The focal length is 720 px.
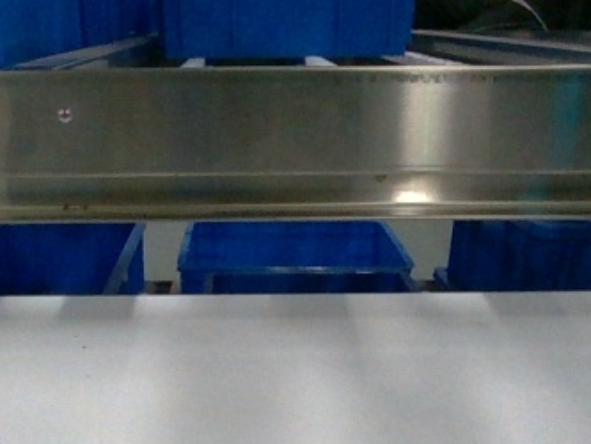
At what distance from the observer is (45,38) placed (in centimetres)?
70.6

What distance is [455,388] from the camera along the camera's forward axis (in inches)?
18.15

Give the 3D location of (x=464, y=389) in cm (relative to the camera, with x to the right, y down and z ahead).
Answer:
(10.6, 10.7, 45.9)

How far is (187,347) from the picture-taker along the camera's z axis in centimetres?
48.9

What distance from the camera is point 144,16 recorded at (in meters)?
0.984

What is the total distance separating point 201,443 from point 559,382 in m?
0.235

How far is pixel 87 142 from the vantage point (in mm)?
458

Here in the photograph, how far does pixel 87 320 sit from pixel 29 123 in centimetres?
15.0

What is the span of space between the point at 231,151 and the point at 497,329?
23.1 cm

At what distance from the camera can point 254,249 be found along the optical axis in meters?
1.521

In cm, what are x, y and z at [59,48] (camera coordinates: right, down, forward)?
(-24.7, -18.0, 75.8)

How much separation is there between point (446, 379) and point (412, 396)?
3.1 centimetres

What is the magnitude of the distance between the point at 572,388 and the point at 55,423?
0.325 m

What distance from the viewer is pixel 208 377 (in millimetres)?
460

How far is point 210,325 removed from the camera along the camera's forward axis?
0.517 m

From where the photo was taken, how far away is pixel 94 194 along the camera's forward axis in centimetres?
47.1

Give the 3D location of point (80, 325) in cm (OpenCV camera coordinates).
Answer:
(-15.6, 7.6, 51.0)

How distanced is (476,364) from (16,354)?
0.311 meters
